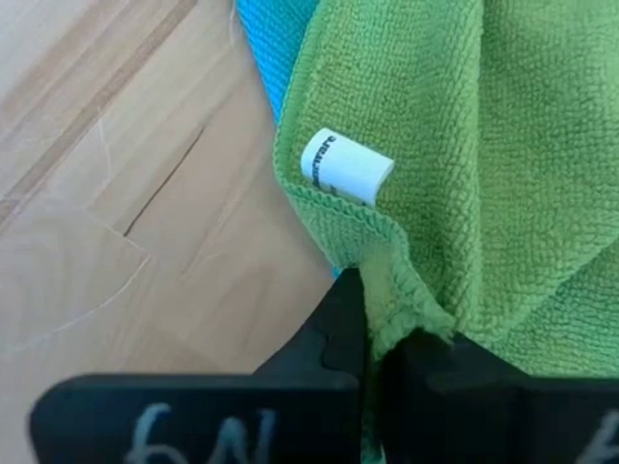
From the camera, how far is point [359, 209]? (in m) No need to be exact.
About 0.11 m
Is the white label at [346, 164] nearer than 0.2 m to the camera or not? (yes/no)
Yes
Where along the depth axis is point [360, 68], counting from the camera? (in m) No need to be exact.
About 0.12 m
What's the range from the camera to point [347, 29]? (in m) No need to be exact.
About 0.12 m
If I'm looking through this camera, how far away is point [404, 436]? (in m) No need to be exact.
About 0.07 m
